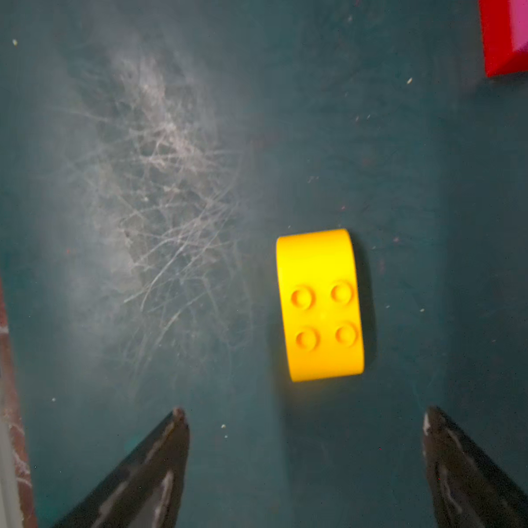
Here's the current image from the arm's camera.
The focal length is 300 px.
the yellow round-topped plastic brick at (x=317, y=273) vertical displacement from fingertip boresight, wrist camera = 2.7 cm up
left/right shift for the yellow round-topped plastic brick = 0.8 cm to the right
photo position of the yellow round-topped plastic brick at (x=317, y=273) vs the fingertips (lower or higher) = higher
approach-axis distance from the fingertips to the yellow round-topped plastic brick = 4.7 cm
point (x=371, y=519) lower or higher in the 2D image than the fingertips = lower
